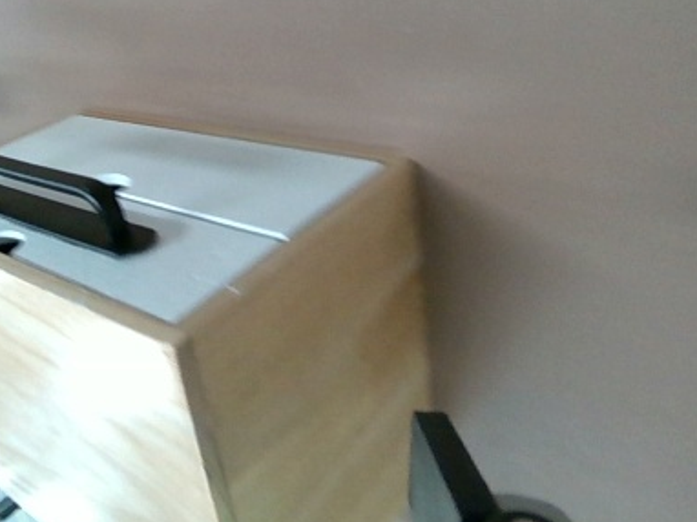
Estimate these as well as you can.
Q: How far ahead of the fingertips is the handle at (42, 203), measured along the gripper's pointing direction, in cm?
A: 28.3
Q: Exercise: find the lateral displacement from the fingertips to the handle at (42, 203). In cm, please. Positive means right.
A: -12.1
